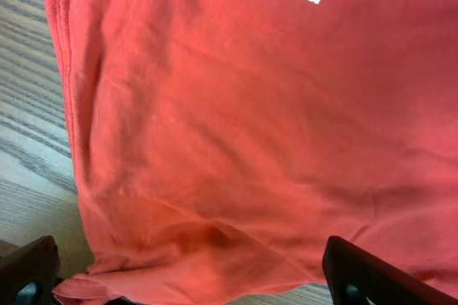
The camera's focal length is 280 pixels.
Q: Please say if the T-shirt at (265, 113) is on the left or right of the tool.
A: right
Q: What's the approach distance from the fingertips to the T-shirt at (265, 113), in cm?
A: 10.9 centimeters
